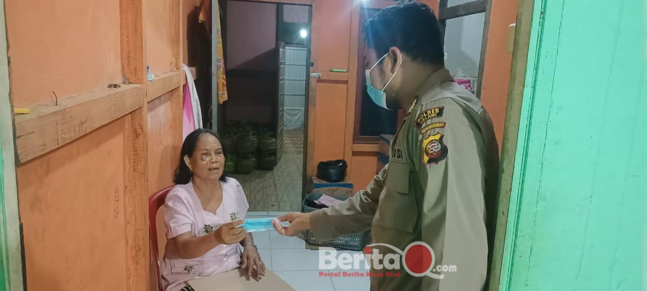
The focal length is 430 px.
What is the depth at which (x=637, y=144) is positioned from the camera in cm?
90

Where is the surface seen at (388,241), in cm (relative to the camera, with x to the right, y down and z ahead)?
(18, 27, 123)

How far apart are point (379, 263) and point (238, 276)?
0.77 m

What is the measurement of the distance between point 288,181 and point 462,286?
4.58 m

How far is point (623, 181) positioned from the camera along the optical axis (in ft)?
2.99

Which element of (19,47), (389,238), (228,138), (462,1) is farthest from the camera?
(228,138)

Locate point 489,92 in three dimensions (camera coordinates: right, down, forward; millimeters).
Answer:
(937, -302, 2457)

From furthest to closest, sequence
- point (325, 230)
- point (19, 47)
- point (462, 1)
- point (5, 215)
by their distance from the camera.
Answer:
1. point (462, 1)
2. point (325, 230)
3. point (19, 47)
4. point (5, 215)

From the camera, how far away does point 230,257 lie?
1.87 meters

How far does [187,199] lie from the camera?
5.74 ft

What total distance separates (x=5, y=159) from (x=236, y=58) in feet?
22.6

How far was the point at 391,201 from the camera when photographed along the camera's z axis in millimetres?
1166

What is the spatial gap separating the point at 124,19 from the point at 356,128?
11.1 ft

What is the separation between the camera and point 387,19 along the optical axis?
1299 mm

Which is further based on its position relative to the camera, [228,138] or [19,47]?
[228,138]

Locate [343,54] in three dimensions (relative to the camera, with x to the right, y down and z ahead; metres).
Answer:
(0.20, -0.89, 4.27)

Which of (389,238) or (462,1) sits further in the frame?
(462,1)

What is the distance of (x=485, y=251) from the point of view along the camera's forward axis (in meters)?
0.95

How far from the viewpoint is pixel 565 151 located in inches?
34.9

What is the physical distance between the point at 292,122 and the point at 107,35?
7.87 meters

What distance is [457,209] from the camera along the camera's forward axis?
94cm

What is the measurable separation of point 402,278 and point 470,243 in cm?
34
